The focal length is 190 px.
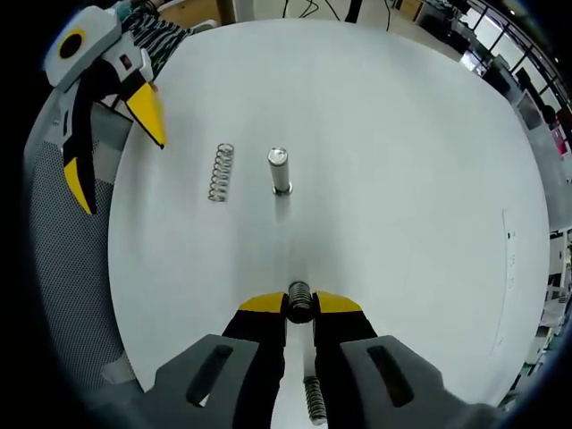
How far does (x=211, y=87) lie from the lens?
0.618 feet

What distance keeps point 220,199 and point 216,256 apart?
0.049 metres

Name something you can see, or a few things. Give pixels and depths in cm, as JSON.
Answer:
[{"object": "bare pin", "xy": [279, 171], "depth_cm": 11.5}, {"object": "held spring", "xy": [301, 298], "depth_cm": 10.9}]

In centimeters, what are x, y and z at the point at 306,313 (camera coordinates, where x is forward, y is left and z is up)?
(9.3, -0.7, -5.5)

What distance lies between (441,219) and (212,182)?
0.759 ft

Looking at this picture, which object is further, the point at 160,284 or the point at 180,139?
the point at 180,139

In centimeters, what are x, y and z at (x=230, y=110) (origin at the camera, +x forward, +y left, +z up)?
(17.8, 6.9, 11.1)

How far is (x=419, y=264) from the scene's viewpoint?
0.146m

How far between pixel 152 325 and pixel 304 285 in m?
0.165

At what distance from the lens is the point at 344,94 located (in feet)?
0.610

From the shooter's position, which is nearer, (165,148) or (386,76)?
(165,148)

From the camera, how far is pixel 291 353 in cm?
12.9

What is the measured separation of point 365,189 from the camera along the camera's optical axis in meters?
0.161

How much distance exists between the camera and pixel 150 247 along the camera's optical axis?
146 mm

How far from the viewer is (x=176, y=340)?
0.414ft

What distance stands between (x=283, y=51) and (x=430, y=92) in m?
0.240

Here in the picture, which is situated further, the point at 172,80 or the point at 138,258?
the point at 172,80

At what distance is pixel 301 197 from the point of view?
6.22 inches
